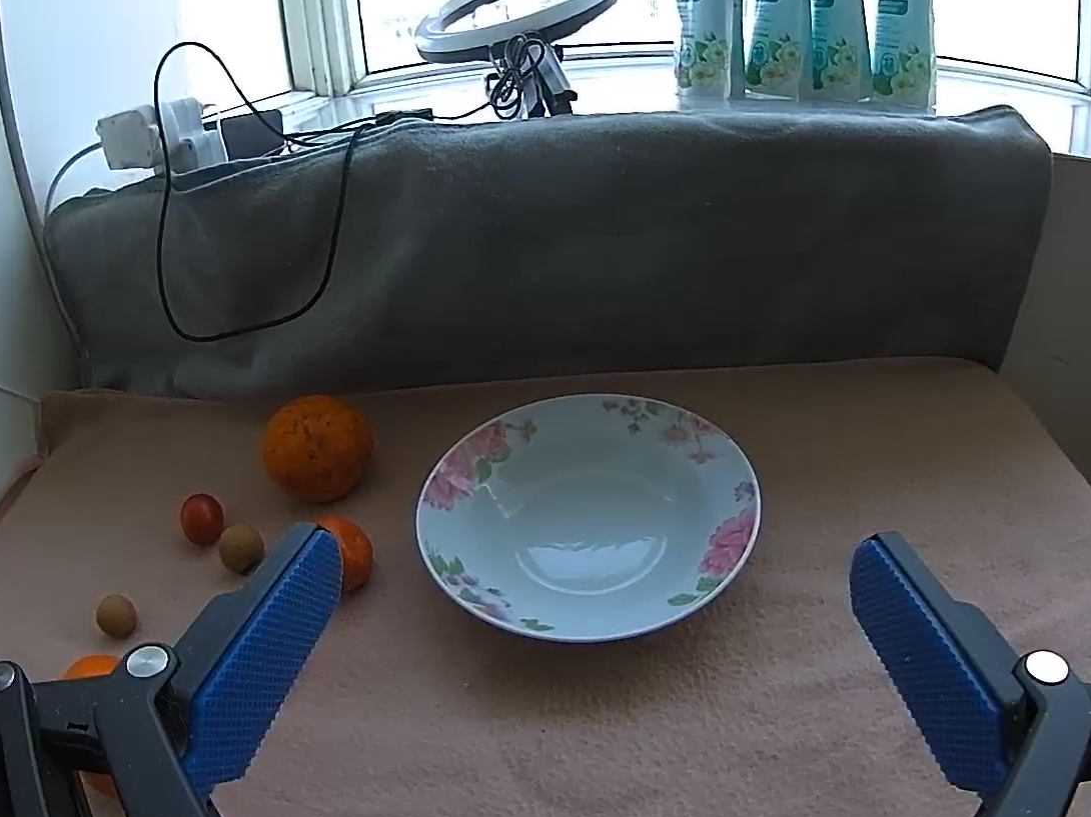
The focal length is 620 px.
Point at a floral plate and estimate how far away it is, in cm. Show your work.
Position in the image: (589, 517)
Edge pixels: (414, 518), (760, 518)
Size in pixels = 760 − 414 = 346 px
Actual size ≈ 17.6 cm
Depth = focal length × actual size ÷ size in pixels = 620 × 17.6 ÷ 346 = 31.5 cm
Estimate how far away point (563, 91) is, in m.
0.377
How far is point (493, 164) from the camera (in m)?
0.356
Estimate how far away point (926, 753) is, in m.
0.188
